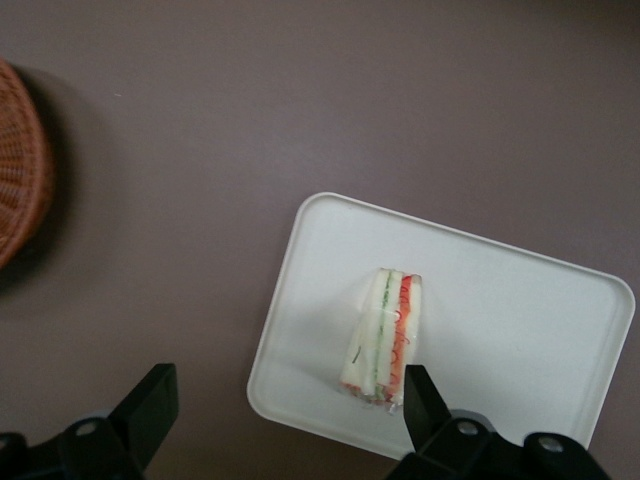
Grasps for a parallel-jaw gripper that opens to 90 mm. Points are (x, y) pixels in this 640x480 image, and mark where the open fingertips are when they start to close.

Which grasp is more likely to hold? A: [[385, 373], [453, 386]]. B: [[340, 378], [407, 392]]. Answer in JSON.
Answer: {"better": "B", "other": "finger_hits_object"}

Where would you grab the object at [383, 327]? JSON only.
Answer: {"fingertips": [[342, 358], [409, 392]]}

